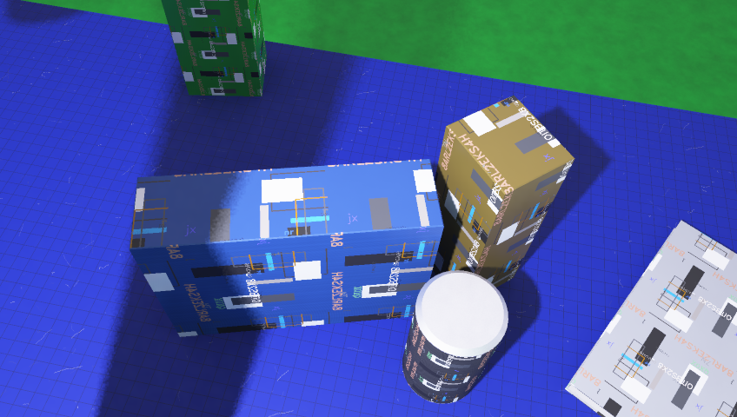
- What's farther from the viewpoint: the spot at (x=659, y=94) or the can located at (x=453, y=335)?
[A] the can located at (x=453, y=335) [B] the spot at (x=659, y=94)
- [B] the spot at (x=659, y=94)
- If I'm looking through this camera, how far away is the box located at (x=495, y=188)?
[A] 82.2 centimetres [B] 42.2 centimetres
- [B] 42.2 centimetres
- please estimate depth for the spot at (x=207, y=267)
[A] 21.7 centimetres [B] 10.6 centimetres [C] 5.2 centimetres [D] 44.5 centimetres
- [D] 44.5 centimetres
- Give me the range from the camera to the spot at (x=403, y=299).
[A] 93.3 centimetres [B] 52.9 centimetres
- [B] 52.9 centimetres
